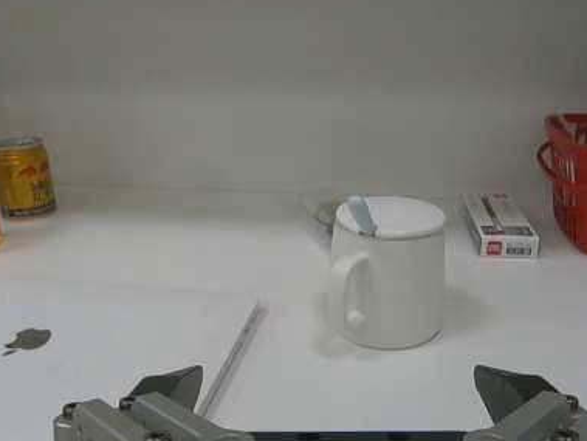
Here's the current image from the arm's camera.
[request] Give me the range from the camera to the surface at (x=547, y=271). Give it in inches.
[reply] 23.0
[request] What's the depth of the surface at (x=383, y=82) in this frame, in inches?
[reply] 29.7
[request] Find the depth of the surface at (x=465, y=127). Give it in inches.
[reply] 29.7
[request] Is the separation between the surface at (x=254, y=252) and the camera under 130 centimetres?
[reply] Yep.
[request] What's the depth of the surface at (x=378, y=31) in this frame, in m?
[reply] 0.734
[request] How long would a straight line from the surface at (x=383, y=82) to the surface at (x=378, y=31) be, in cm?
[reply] 6.1
